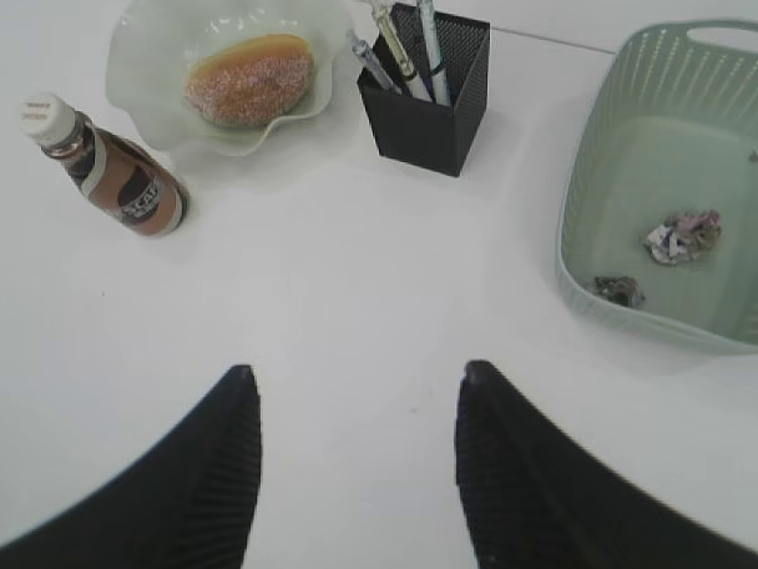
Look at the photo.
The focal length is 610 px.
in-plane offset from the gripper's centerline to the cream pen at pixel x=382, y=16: right: 1.0 inches and up: 1.8 inches
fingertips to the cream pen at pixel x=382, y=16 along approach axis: 13.6 inches
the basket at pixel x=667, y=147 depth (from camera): 18.7 inches
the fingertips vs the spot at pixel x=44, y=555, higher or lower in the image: higher
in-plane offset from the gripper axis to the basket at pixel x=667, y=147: right: 9.7 inches and down: 2.0 inches
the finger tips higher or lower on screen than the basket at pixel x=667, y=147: lower
